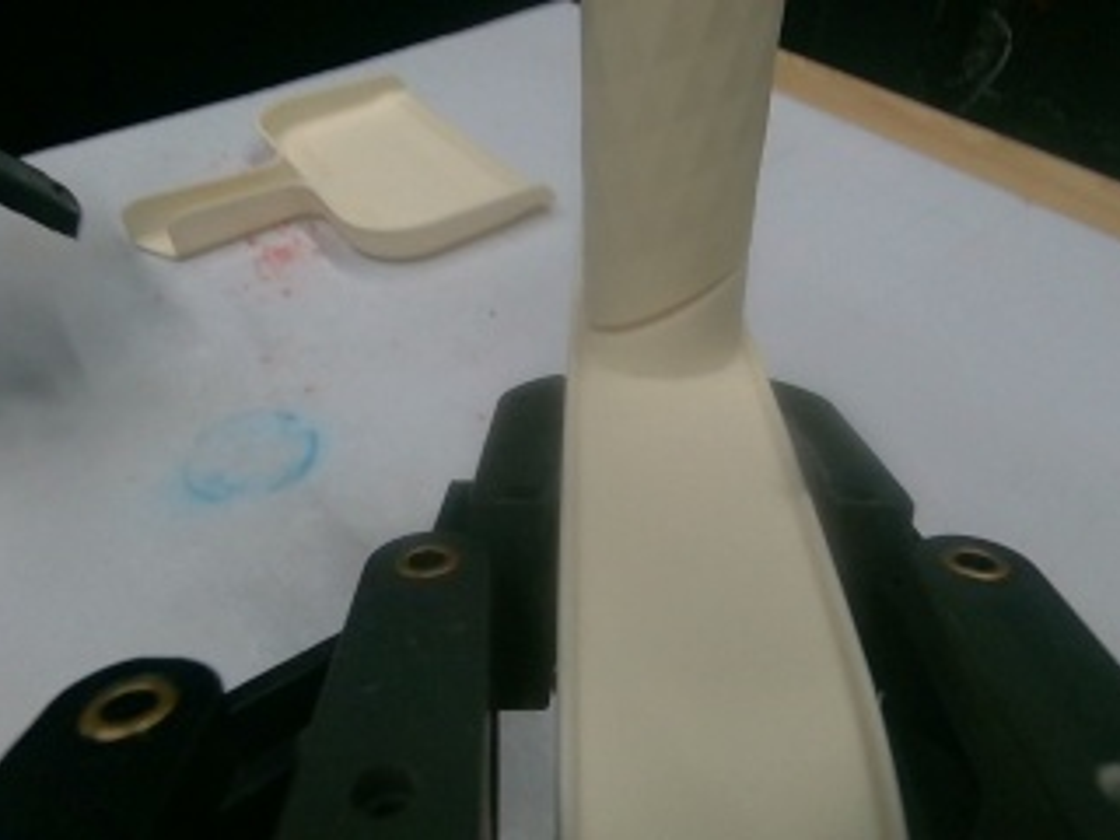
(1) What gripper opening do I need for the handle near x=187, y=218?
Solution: Around 0.030 metres
